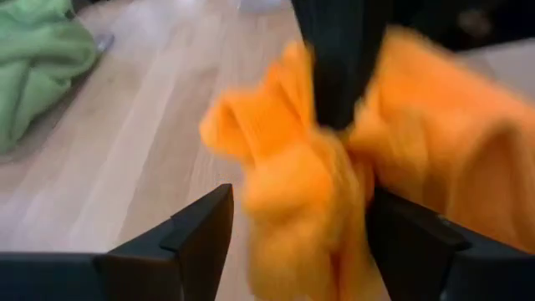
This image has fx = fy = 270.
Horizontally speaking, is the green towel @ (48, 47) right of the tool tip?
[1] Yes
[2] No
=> 2
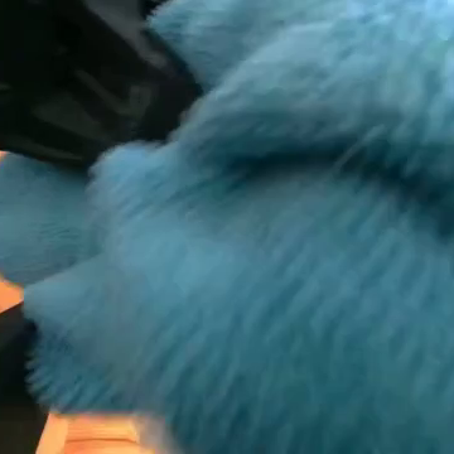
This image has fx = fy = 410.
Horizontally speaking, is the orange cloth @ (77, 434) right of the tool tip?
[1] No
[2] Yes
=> 1
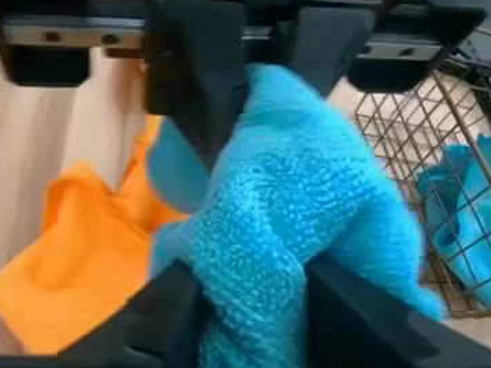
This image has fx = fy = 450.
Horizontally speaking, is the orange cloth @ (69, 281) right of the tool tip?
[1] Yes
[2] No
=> 2
